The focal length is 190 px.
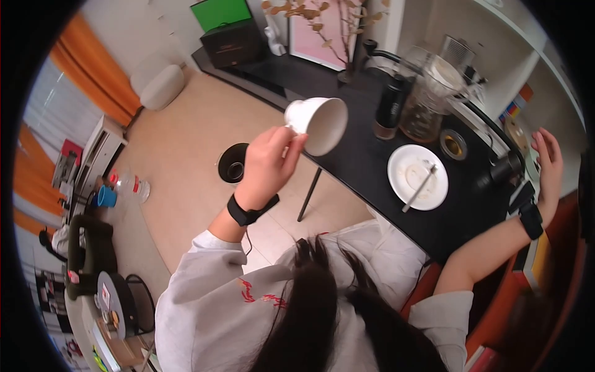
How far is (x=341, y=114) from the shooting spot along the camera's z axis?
29.7 cm

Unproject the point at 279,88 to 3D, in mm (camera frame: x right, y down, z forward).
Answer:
(-160, -687, 1082)

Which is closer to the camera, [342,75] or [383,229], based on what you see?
[383,229]

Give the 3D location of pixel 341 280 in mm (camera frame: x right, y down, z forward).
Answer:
(83, 191, 390)

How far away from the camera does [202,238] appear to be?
305 millimetres

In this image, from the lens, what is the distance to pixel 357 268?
425mm

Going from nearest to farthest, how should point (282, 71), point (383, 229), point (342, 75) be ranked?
point (383, 229) → point (342, 75) → point (282, 71)

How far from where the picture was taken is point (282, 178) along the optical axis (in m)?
0.268

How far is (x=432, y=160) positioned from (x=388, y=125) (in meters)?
0.133

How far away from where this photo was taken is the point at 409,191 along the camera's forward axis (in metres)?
0.345

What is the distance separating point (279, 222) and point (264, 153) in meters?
0.930

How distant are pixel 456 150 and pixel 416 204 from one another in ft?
0.670

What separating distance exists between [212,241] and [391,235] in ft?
1.344

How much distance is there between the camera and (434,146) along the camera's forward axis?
0.361 metres

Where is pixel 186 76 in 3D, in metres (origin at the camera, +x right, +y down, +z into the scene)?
(-1.669, -1.678, 1.911)

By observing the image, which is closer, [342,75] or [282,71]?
[342,75]

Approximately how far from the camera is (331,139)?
12.41 inches

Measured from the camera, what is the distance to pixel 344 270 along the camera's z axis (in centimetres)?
41.8

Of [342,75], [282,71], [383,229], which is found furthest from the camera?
[282,71]

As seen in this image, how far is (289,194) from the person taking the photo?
3.978ft

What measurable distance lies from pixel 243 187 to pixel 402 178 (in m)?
0.309

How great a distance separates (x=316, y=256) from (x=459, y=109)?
0.574 metres
